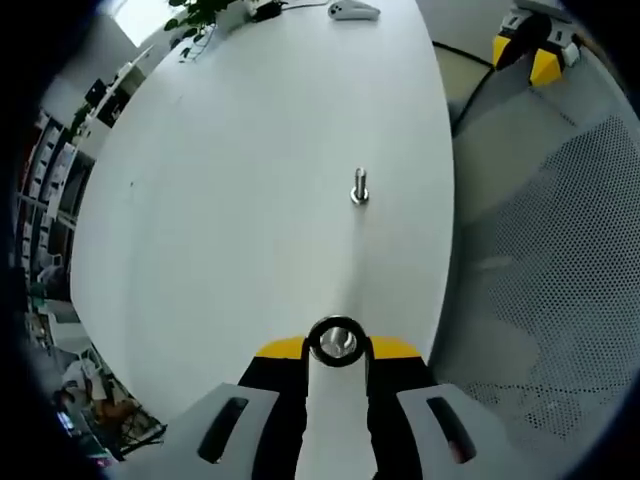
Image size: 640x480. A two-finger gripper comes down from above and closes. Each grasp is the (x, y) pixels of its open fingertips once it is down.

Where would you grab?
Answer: [[347, 186], [372, 188]]

